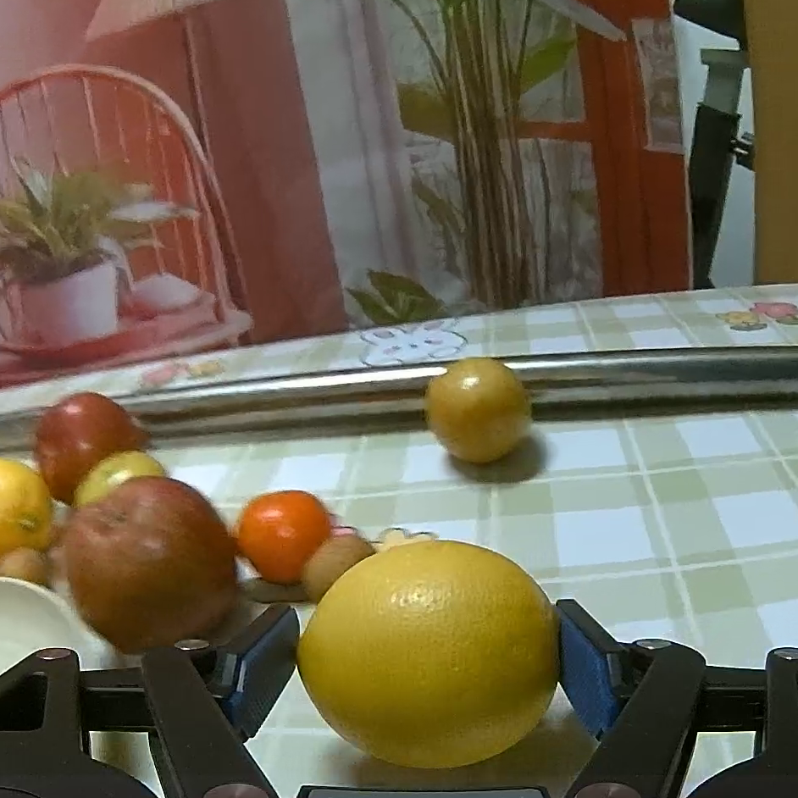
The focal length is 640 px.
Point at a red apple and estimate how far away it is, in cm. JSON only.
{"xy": [148, 552], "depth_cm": 19.2}
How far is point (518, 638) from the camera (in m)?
0.120
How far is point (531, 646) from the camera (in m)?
0.121
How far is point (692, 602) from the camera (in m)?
0.197
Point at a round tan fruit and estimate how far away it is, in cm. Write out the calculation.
Position in the image: (478, 407)
Opposite edges: (448, 367), (509, 452)
Size in the image = sqrt((509 - 448)**2 + (452 - 367)**2) = 105 px
Physical size ~ 4.6 cm
Distance from the camera = focal length * physical size / size in the image = 640 * 4.6 / 105 = 28.0 cm
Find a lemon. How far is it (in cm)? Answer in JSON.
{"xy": [426, 656], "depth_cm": 11.6}
